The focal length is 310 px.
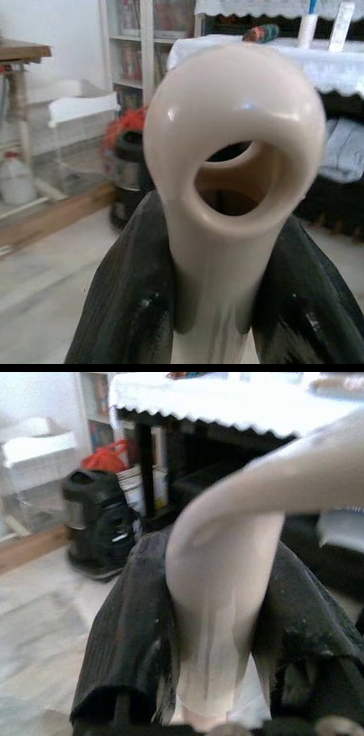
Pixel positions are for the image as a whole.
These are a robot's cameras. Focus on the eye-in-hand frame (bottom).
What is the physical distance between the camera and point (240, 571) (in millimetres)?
58

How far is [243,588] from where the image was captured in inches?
2.39

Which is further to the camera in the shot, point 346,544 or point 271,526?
point 346,544

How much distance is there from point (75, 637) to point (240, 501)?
1.064 m

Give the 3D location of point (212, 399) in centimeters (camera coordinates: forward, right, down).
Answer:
(83.9, 8.5, -42.5)

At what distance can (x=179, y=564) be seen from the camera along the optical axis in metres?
0.061

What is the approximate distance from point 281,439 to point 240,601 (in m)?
0.794

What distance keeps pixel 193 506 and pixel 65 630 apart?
1094mm

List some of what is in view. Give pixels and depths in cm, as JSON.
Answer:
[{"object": "beige dustpan handle", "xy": [225, 593], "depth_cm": 6.1}]

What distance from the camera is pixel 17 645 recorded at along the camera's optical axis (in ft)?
3.265

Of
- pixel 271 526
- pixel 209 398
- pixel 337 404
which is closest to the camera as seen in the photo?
pixel 271 526

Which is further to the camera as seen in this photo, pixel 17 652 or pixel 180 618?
pixel 17 652

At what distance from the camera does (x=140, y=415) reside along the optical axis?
103.6cm

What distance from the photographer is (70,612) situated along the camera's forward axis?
110.8cm

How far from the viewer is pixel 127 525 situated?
1136mm

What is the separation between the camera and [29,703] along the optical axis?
85.3cm

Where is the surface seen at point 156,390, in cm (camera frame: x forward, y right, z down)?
(94.9, -7.9, -51.2)

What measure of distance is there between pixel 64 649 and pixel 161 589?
103.8 cm
